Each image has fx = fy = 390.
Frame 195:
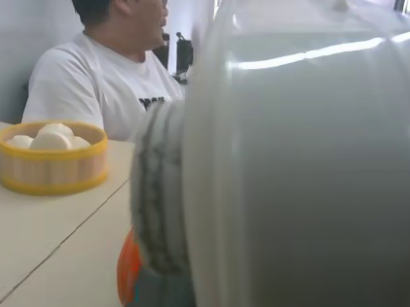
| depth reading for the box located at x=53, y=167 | 53 centimeters. |
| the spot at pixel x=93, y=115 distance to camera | 85 centimeters. |
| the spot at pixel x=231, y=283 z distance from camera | 5 centimeters. |
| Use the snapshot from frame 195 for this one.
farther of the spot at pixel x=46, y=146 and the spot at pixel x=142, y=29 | The spot at pixel x=142, y=29. |
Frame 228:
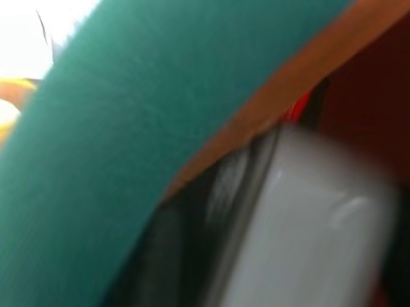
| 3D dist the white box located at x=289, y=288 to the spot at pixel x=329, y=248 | 1 centimeter. |
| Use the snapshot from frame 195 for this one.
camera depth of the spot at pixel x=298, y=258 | 4 centimeters. |
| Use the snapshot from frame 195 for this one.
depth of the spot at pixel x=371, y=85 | 5 centimeters. |
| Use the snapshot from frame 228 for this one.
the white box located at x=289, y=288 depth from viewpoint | 6 centimeters. |
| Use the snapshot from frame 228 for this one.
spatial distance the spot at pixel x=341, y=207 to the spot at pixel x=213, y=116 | 3 centimeters. |
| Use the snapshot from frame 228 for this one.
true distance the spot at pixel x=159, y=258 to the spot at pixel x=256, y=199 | 2 centimeters. |
